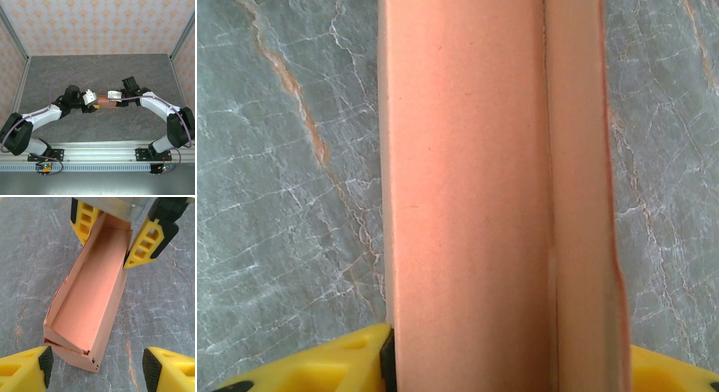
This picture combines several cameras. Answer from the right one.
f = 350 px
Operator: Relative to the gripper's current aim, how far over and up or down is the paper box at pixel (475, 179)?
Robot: left by 0.0 inches, up by 1.8 inches
